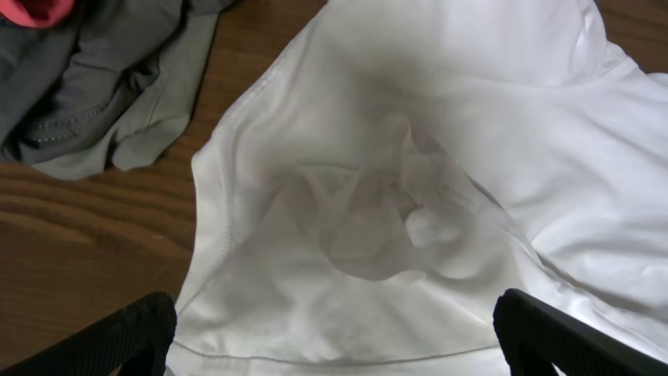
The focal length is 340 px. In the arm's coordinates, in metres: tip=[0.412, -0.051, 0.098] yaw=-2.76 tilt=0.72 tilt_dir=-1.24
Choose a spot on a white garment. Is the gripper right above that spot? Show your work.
White garment: pixel (360, 256)
Going straight down, the gripper lands at: (325, 294)
Offset right in the image ≈ 0.021 m
Offset up in the image ≈ 0.022 m
Image right, in the arm's axes = (cos(yaw), sin(yaw)) = (cos(-2.76), sin(-2.76)) = (-0.928, -0.372)
Image up, in the arm's axes = (-sin(yaw), cos(yaw)) = (0.372, -0.928)
Move = offset right · image right + offset up · image up = 0.021 · (-0.928, -0.372) + 0.022 · (0.372, -0.928) = (-0.011, -0.028) m
Target = tip + move = (0.412, -0.051) + (-0.011, -0.028) = (0.401, -0.079) m
Distance to move = √((-0.011)² + (-0.028)²) = 0.030 m
Lined up (within 0.02 m)? 0.030 ≥ 0.02, so no
